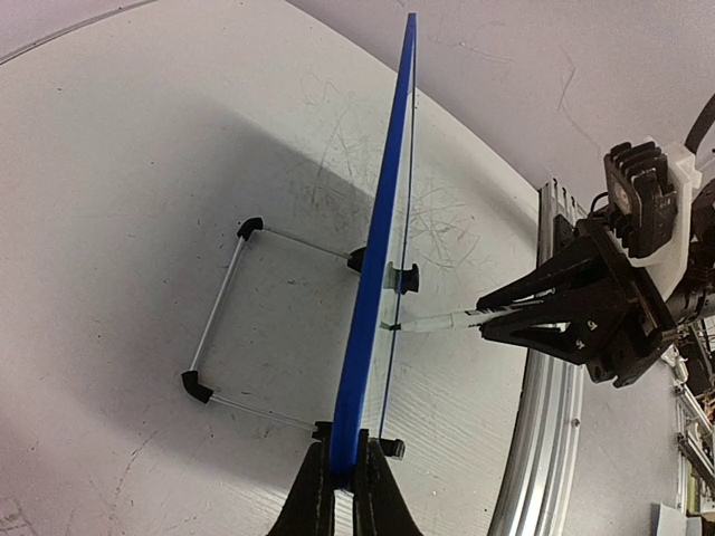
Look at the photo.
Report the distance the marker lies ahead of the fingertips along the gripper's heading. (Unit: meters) 0.110 m.
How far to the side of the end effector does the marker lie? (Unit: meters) Right: 0.071 m.
